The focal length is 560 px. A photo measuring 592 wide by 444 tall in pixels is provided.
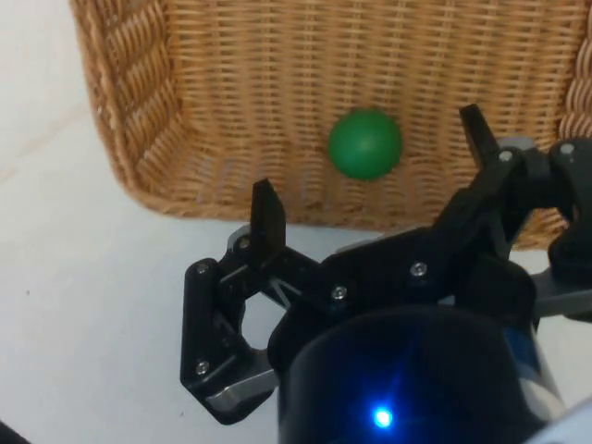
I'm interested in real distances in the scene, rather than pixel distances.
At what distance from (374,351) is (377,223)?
0.724 feet

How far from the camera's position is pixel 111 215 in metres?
0.424

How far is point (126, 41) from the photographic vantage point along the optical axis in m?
0.306

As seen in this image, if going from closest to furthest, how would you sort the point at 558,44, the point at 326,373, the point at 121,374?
the point at 326,373, the point at 558,44, the point at 121,374

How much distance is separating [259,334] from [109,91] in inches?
9.56

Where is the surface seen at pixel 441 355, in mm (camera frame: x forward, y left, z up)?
(111, -28, -24)

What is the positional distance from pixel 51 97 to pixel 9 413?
0.358 metres

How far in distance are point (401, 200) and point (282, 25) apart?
123 millimetres

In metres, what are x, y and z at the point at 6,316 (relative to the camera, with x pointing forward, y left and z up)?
(0.497, 0.255, -0.074)

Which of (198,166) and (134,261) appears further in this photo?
(134,261)

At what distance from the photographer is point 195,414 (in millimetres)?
539

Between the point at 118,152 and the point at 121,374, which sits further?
the point at 121,374

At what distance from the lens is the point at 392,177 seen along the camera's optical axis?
1.145 ft

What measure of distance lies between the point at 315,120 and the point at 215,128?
0.065 meters

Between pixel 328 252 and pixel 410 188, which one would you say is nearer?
pixel 410 188

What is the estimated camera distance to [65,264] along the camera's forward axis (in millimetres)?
456

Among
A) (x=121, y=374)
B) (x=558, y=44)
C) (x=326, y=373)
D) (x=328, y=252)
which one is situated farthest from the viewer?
(x=121, y=374)

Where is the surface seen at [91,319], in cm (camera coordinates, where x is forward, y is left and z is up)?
(48.6, 17.7, -7.5)

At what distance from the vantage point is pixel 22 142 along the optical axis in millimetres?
399

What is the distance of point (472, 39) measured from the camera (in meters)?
0.314

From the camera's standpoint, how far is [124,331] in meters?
0.490

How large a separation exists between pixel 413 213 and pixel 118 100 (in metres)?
0.180

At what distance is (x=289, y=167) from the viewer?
13.93 inches
